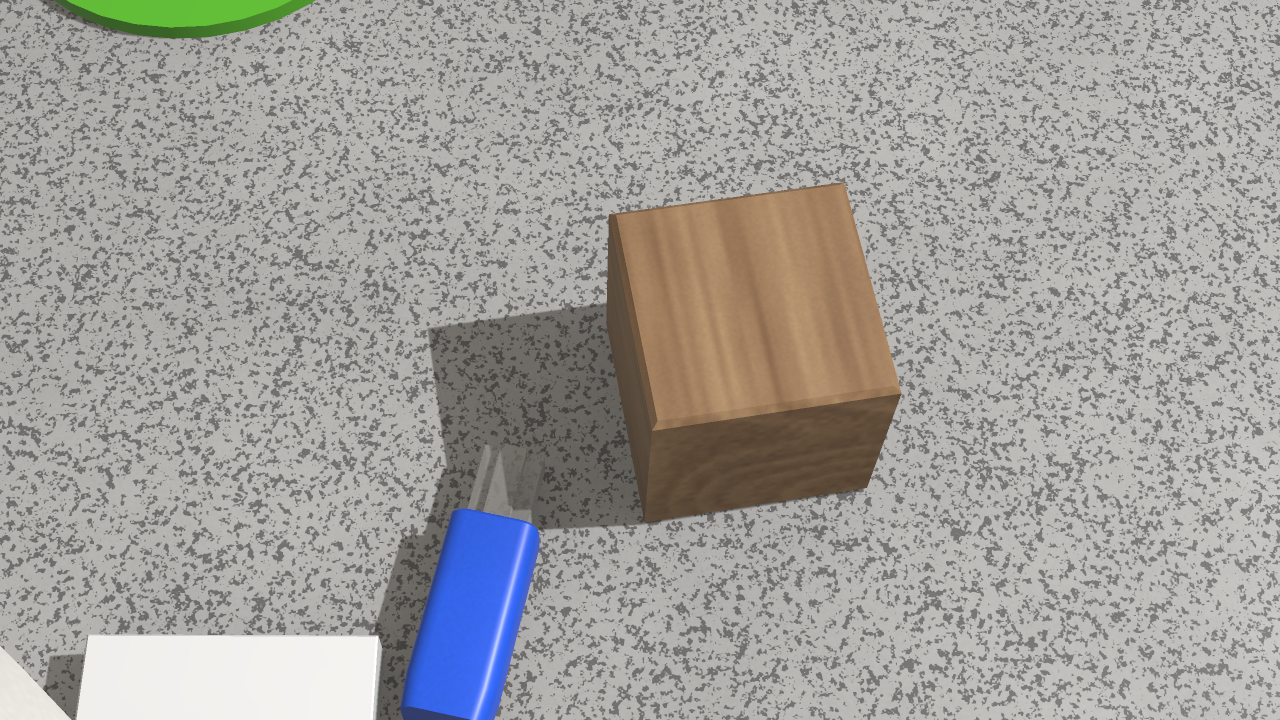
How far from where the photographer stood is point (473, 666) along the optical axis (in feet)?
1.019

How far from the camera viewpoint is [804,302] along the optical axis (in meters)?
0.312

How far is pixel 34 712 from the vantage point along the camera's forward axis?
5.08 inches

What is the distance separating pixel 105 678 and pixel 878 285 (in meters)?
0.171

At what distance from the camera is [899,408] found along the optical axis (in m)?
0.352

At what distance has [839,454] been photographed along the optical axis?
0.325 m

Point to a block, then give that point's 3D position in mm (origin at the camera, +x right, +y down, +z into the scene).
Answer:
[747,350], at (19, -2, 307)

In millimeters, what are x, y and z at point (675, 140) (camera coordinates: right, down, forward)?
(8, -48, 380)

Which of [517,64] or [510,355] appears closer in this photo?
[510,355]

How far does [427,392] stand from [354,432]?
1.7 cm

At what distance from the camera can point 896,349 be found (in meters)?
0.358

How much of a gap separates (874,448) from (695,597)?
0.044m

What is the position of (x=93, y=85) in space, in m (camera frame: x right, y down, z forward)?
(-0.119, -0.060, 0.383)

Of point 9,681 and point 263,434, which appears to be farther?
point 263,434

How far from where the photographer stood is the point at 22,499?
33.8 cm

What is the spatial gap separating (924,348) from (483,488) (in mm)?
96

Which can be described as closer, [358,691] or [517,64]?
[358,691]

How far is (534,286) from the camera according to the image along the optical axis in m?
0.363
